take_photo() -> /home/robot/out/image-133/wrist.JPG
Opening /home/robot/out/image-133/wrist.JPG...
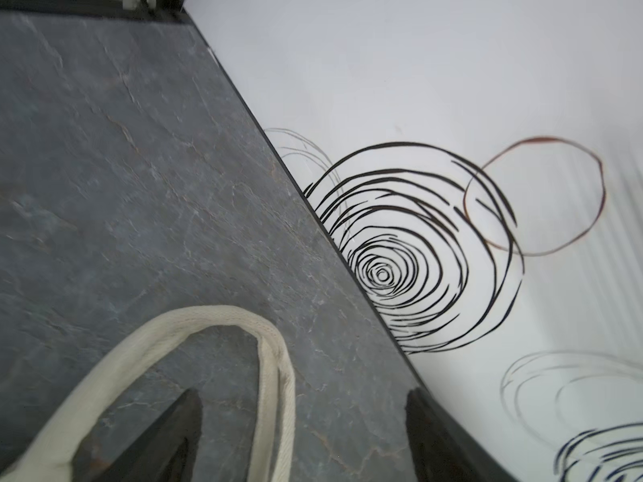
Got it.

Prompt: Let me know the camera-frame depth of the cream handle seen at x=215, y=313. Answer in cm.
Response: 20.3 cm

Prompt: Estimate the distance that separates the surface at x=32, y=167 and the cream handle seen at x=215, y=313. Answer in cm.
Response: 14.6 cm

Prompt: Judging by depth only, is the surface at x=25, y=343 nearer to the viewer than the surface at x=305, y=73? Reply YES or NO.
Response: YES

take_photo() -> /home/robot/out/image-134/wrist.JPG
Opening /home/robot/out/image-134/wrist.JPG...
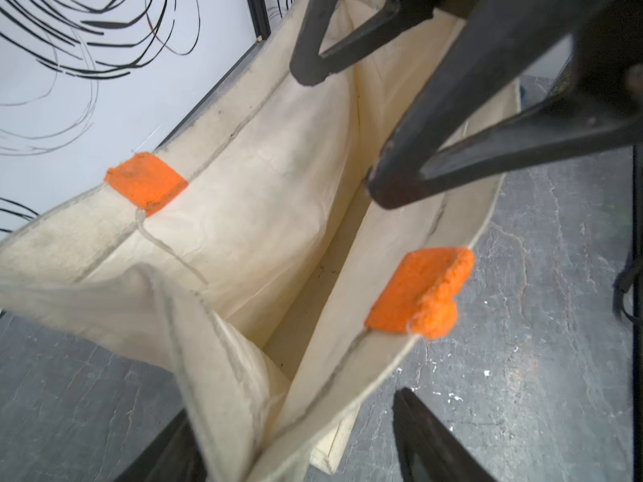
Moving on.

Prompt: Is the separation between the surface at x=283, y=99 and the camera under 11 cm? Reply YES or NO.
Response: NO

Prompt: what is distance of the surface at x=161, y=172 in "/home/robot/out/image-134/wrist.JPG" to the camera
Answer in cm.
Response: 15.9 cm

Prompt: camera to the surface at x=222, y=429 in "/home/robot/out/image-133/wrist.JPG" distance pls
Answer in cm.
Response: 19.6 cm

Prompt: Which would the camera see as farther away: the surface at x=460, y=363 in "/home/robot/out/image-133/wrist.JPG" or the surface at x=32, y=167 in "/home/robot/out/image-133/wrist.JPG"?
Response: The surface at x=460, y=363 in "/home/robot/out/image-133/wrist.JPG"

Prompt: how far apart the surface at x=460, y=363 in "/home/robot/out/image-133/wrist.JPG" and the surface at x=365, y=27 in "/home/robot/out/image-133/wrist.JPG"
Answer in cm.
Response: 44.4 cm

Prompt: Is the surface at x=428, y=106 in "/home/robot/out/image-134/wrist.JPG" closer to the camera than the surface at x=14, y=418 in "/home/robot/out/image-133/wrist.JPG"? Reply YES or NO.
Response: YES

